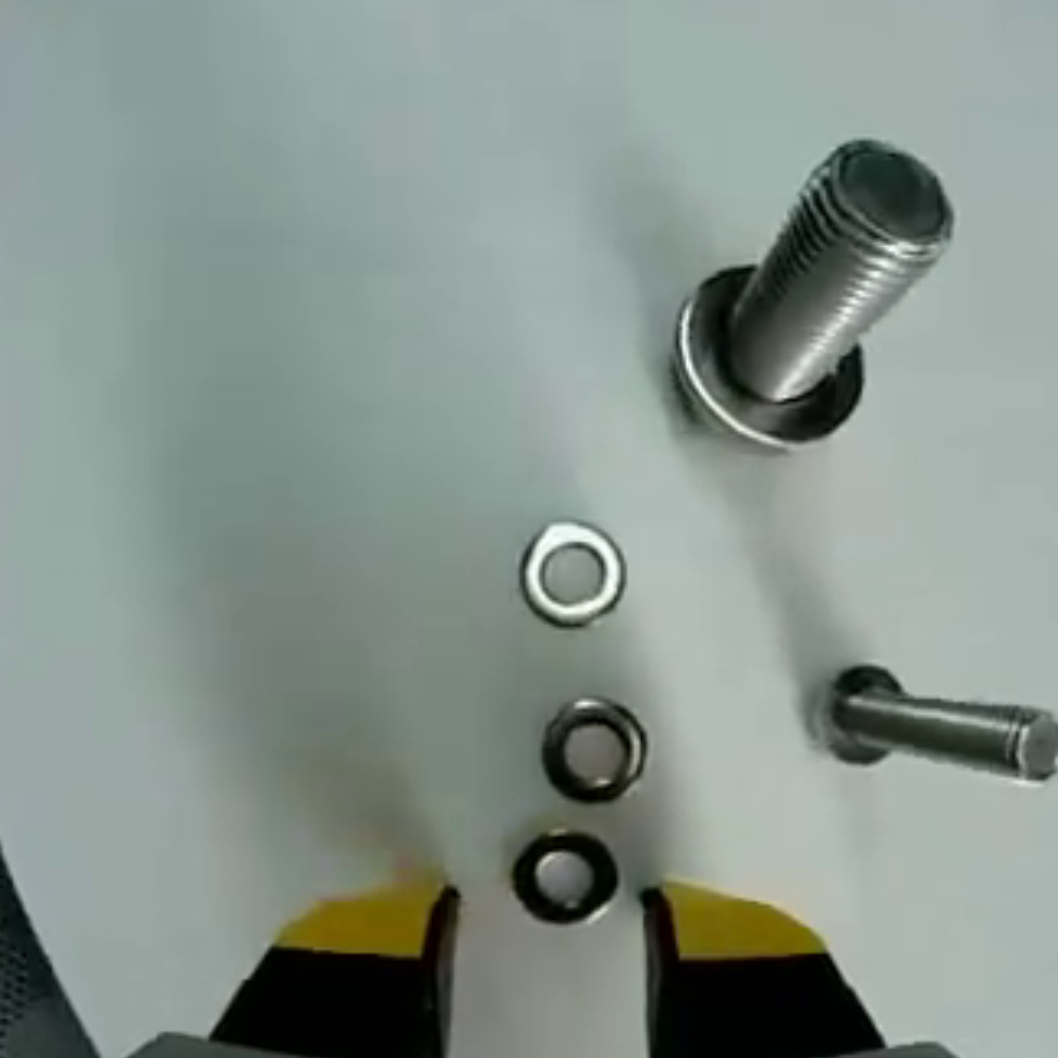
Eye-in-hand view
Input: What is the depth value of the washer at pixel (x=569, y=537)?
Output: About 12.9 centimetres.
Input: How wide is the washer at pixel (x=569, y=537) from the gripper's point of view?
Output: About 1.9 centimetres.
